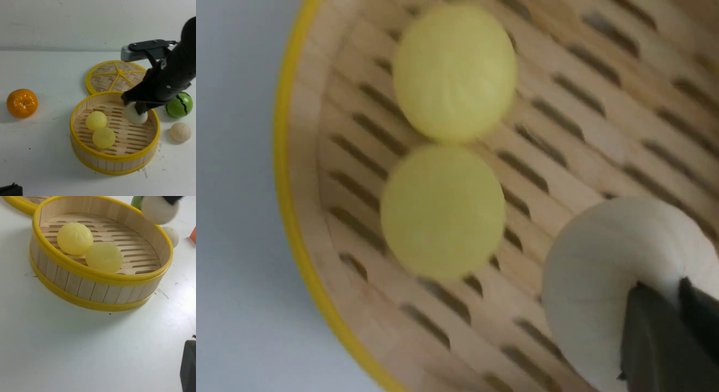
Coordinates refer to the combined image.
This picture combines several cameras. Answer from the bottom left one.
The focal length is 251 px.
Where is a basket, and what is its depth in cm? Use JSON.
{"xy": [81, 267], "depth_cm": 31.2}
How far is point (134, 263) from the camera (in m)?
0.408
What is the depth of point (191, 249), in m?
0.579
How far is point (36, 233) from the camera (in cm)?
33.9
